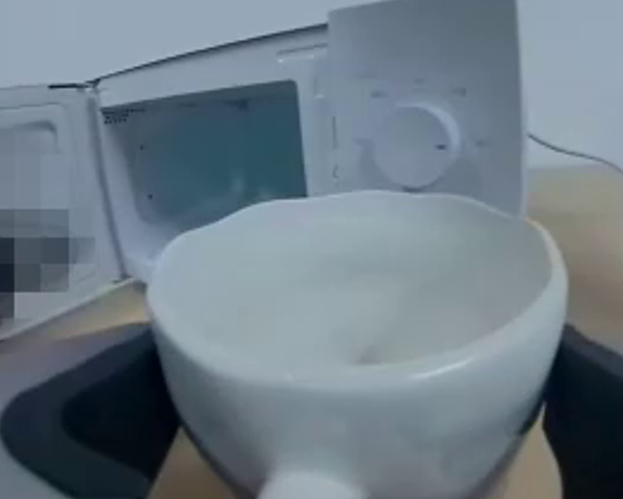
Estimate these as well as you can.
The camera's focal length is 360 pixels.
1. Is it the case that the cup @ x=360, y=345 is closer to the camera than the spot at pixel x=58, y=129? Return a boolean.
True
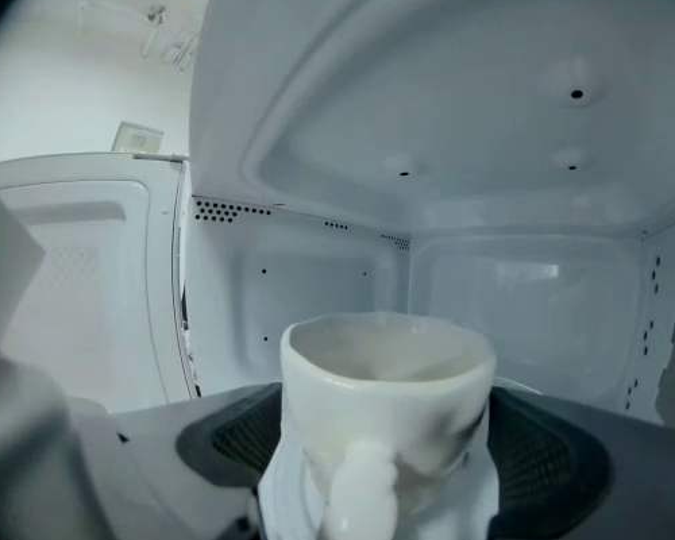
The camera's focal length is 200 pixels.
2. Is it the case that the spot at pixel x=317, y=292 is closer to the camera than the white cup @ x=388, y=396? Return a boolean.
False
